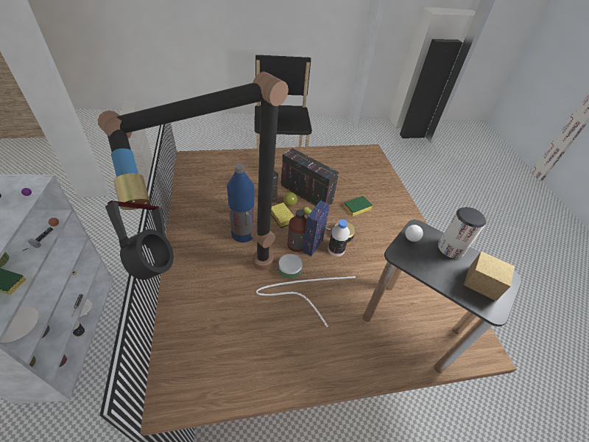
camera range gap the ball at [290, 199] over the can at [289, 266] (m) = 0.21
distance between the ball at [290, 199] and point [282, 184] (m) = 0.14
depth reading for point [390, 264] (m) = 0.82
camera range to point [322, 152] (m) = 1.65
